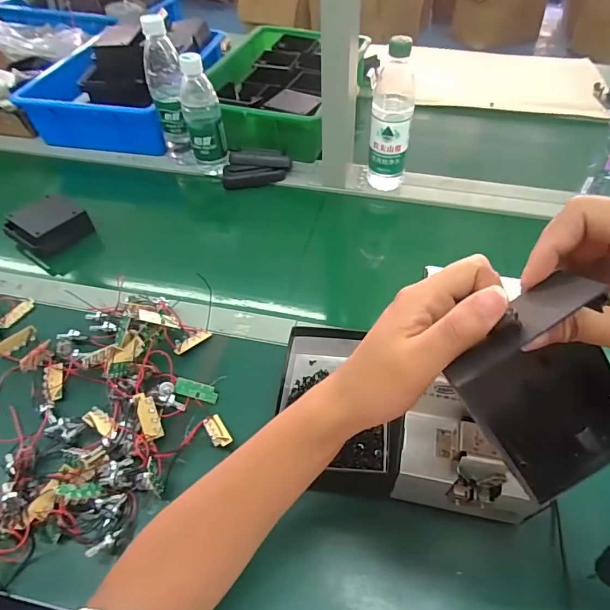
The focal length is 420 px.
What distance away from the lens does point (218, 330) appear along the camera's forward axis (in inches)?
21.58

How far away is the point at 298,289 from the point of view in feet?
3.115

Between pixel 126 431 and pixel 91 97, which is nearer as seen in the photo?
pixel 126 431

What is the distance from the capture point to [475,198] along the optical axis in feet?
2.411

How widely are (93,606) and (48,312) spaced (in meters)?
0.417

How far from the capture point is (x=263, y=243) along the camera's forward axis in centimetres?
91.1

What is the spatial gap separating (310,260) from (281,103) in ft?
0.983

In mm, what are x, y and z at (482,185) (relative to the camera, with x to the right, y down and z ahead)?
(321, -215, 750)

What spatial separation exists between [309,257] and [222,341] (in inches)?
15.55

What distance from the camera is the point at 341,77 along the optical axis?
616 millimetres

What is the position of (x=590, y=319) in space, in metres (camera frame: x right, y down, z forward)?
(0.139, 0.007, 0.198)

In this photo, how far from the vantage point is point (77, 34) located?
3.440 feet

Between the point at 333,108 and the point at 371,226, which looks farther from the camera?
the point at 371,226

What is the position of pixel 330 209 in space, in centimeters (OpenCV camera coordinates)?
(4.9, -18.0, 80.2)

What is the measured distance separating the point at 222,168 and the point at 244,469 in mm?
653

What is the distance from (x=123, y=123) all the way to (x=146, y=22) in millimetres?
208

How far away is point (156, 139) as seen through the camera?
32.77 inches

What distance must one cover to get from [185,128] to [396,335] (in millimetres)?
669

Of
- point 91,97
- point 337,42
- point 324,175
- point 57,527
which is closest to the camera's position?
point 57,527

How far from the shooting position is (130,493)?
16.19 inches

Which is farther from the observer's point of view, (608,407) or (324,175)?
(324,175)

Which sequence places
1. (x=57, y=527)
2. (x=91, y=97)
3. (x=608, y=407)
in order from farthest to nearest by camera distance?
1. (x=91, y=97)
2. (x=57, y=527)
3. (x=608, y=407)

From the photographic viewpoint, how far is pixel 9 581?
0.382 meters
